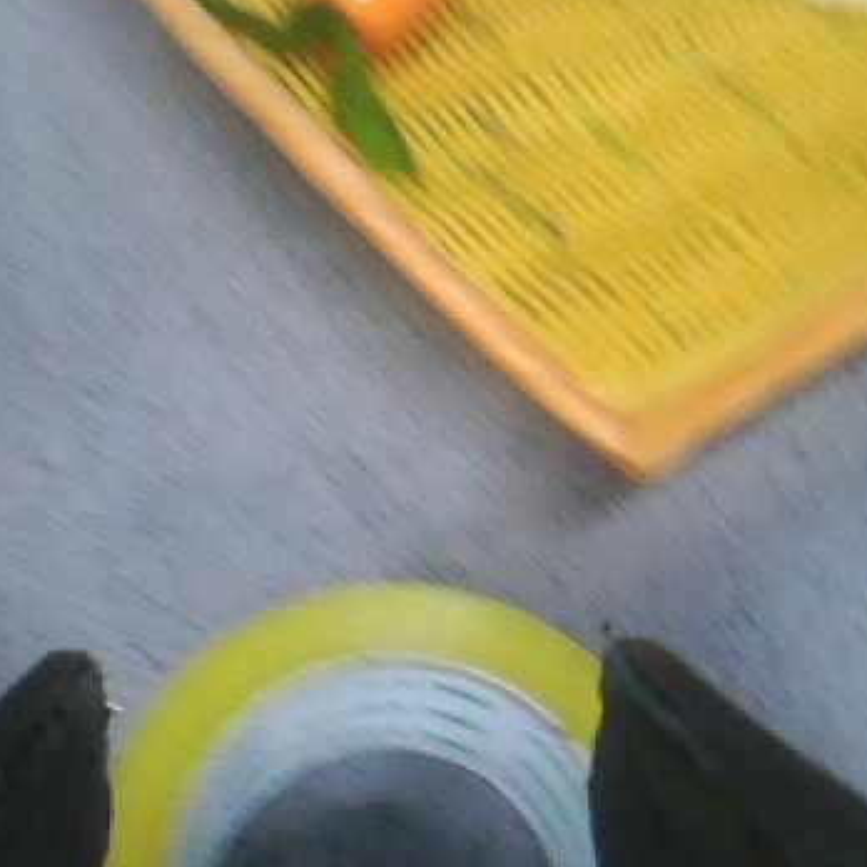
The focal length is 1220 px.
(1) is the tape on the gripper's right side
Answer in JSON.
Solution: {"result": false}
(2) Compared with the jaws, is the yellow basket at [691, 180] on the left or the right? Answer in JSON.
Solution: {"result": "right"}
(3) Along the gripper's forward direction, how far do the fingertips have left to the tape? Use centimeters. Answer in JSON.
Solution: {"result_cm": 9.9}
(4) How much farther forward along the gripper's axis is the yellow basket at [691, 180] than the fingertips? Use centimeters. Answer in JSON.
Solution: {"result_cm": 26.8}
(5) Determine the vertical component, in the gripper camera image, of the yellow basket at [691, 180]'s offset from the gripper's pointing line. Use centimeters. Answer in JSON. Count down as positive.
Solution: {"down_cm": -1.7}
